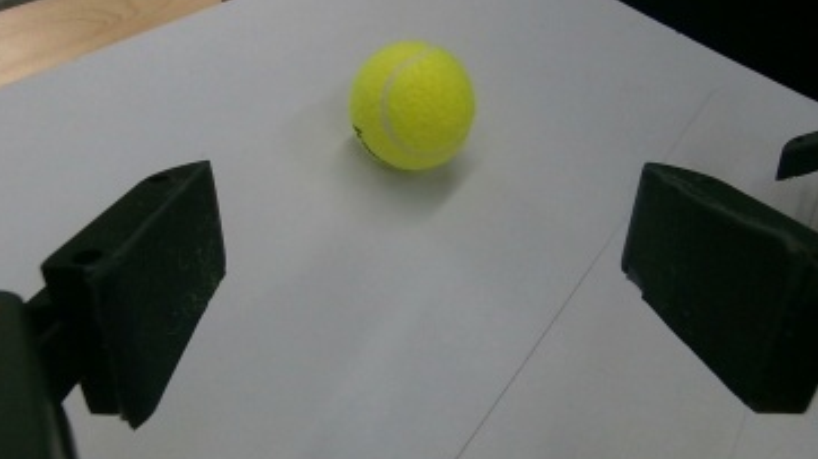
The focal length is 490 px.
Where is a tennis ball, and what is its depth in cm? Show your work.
Pixel: (412, 91)
Endpoints: (411, 41), (411, 168)
Span in pixels = 168 - 41 = 127 px
Real span ≈ 6.2 cm
Depth = focal length * real span / span in pixels = 490 * 6.2 / 127 = 23.9 cm
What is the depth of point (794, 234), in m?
0.068
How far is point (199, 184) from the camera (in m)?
0.091
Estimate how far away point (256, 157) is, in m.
0.266
